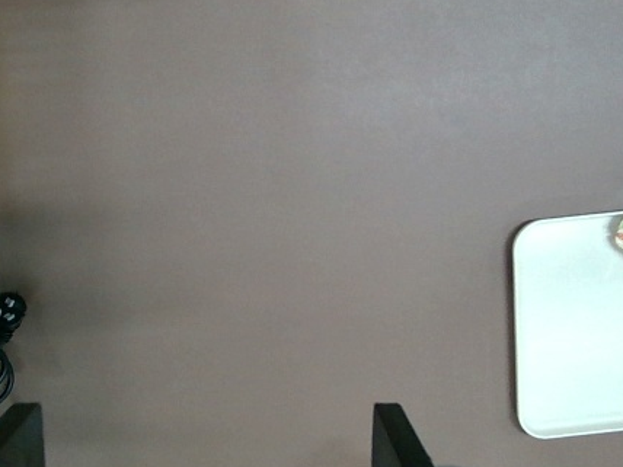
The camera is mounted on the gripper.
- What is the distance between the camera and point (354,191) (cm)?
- 60 centimetres
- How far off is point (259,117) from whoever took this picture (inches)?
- 23 inches
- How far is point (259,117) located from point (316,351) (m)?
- 0.26 metres
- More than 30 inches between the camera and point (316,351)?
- no
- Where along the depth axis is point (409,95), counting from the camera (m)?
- 0.59 metres
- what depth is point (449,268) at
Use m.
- 0.63 metres
